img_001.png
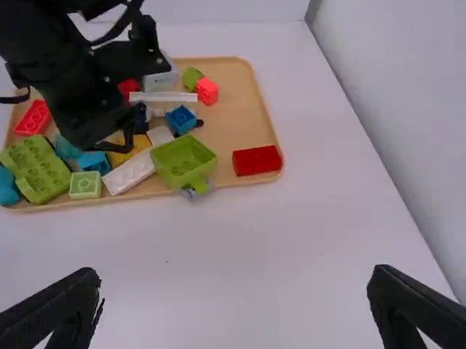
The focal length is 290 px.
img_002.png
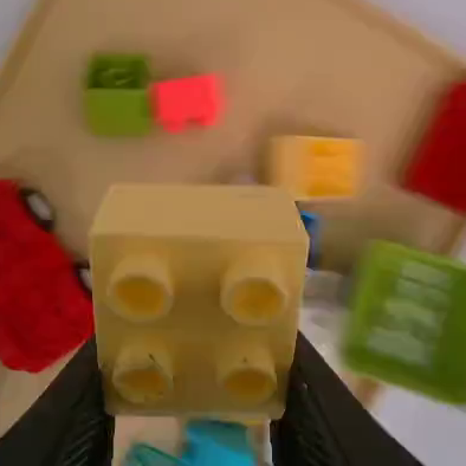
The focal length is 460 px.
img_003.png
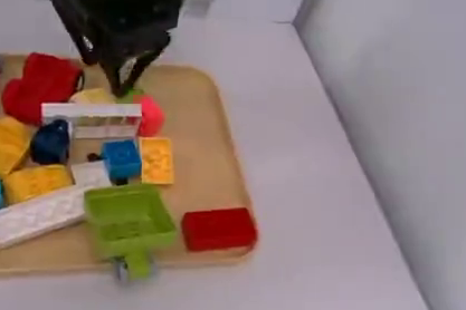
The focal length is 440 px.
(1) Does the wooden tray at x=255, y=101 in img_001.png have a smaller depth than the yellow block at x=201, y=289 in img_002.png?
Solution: no
